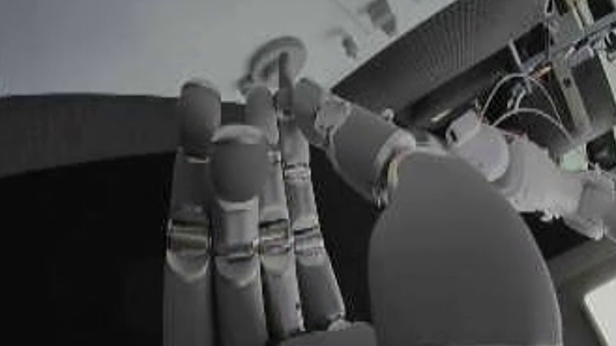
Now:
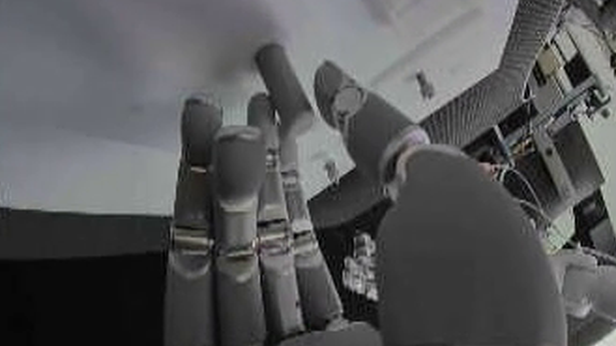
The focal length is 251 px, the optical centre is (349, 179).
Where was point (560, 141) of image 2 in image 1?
[579, 73]
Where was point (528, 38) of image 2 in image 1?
out of view
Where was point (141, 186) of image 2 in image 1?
[149, 49]
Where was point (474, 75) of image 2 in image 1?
out of view
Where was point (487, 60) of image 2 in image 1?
out of view
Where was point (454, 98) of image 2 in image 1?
out of view
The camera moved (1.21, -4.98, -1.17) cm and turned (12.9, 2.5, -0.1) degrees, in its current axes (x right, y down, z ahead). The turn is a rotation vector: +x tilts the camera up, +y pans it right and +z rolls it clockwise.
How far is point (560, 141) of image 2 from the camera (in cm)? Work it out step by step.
Match in image 1: (579, 73)
Lens distortion: too large to triangulate
Depth by eye ≈ 117.5 cm
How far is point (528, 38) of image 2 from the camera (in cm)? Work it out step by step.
Match in image 1: out of view, so can't triangulate
Depth by eye ≈ 27.7 cm
